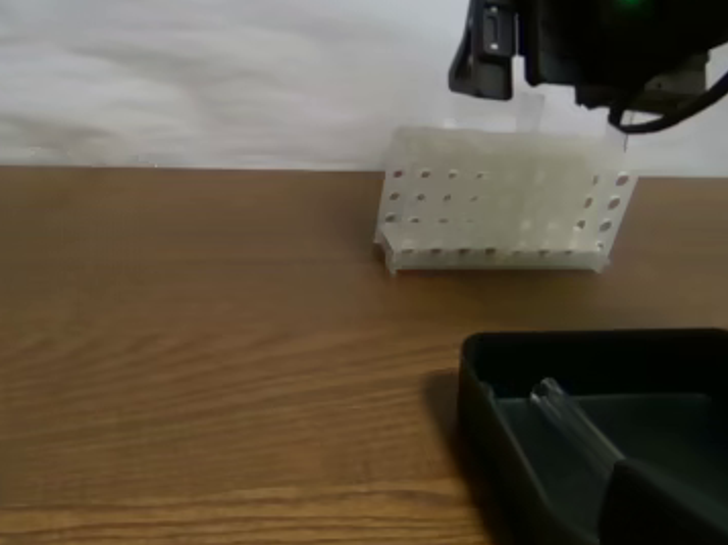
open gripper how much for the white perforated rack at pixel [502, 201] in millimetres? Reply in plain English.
The breadth of the white perforated rack at pixel [502, 201] is about 103 millimetres.

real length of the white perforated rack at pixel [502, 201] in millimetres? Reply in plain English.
Along its longest axis, the white perforated rack at pixel [502, 201] measures 189 millimetres.

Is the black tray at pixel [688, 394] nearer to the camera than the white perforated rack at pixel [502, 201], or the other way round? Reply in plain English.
The white perforated rack at pixel [502, 201] and the black tray at pixel [688, 394] differ in depth, and the closer of them is the black tray.

